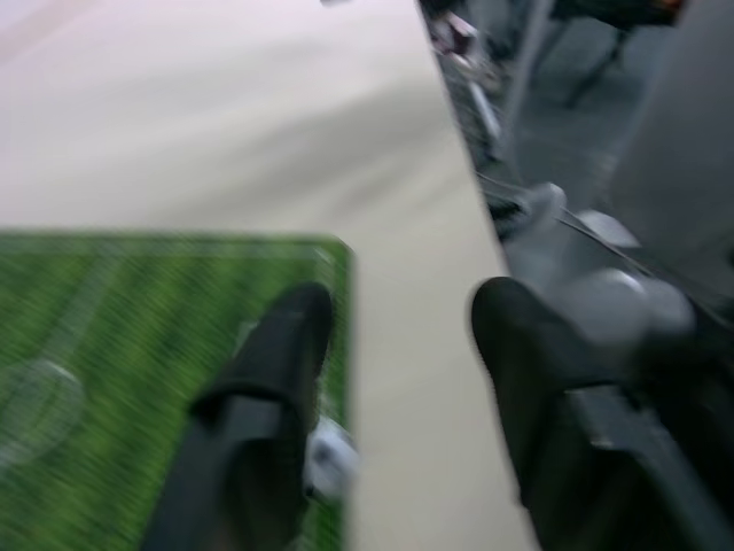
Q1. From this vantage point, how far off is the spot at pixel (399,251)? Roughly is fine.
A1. It's 9 inches away.

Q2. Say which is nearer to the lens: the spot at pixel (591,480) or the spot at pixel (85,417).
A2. The spot at pixel (591,480), I think.

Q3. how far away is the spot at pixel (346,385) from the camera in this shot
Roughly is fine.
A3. It's 7 inches away.

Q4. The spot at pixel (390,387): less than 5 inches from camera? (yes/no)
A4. no

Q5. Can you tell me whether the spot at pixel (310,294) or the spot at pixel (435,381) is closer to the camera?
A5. That would be the spot at pixel (310,294).

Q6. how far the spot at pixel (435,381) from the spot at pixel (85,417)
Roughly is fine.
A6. Roughly 5 inches in a straight line.

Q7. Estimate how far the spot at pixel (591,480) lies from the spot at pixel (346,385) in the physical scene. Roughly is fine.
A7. Approximately 5 inches.

